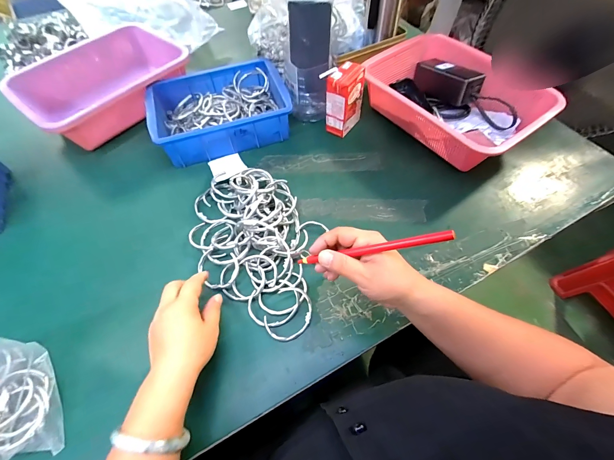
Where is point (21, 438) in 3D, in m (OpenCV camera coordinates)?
(-0.304, 0.222, 0.303)

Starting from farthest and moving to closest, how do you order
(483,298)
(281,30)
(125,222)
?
(483,298), (281,30), (125,222)

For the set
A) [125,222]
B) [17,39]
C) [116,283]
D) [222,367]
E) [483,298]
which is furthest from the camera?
[483,298]

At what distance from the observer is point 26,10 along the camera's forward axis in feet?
5.95

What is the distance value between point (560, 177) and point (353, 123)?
362 mm

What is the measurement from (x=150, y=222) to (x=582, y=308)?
148.6 cm

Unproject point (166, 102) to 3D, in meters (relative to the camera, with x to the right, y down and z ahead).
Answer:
(-0.275, -0.250, 0.559)

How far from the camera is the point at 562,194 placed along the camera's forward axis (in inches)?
18.11

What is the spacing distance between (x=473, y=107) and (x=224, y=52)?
2.351 ft

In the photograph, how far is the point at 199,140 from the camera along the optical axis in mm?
491

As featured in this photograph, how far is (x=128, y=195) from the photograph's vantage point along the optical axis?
49.9 cm

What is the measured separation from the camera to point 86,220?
47.3 cm

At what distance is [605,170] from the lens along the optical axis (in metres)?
0.48

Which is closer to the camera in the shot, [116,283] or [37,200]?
[116,283]

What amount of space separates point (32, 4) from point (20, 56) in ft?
6.17

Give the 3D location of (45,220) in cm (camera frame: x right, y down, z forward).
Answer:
(-44.2, -1.6, 48.2)

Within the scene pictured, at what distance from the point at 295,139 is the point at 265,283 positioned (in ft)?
0.98

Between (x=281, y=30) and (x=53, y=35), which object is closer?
(x=281, y=30)

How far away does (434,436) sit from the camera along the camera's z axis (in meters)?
0.19

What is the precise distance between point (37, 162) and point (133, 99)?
223mm

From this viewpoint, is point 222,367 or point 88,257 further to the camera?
point 88,257

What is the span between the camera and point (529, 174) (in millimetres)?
489

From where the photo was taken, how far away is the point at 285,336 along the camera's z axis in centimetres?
36.4
